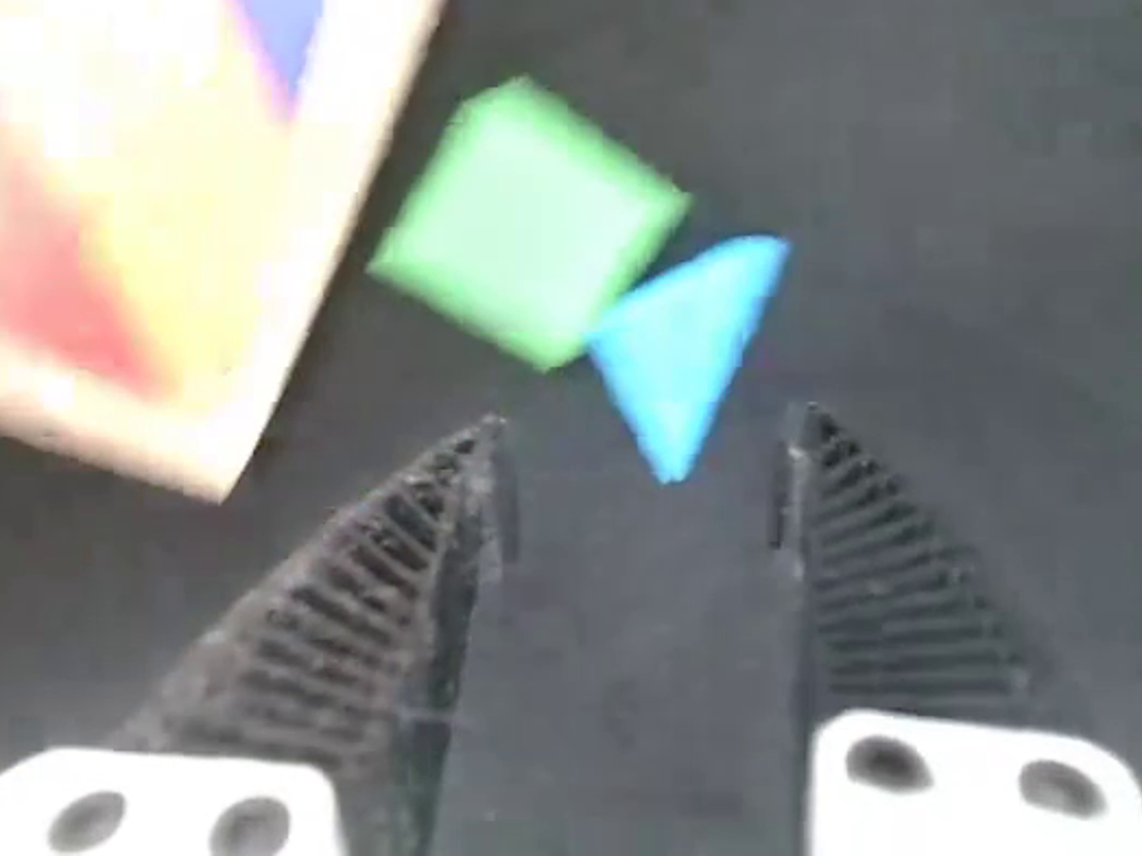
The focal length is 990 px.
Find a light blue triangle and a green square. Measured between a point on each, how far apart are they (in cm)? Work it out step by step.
Light blue triangle: pixel (669, 343), depth ≈ 17.7 cm
Green square: pixel (531, 221), depth ≈ 16.8 cm
Offset across the image ≈ 3.2 cm
Depth offset = 17.7 - 16.8 = 0.9 cm
Total distance = √(offset across the image² + depth offset²) = √(3.2² + 0.9²) = 3.3 cm
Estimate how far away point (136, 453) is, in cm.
17.7
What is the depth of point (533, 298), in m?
0.171
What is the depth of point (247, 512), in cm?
18.4
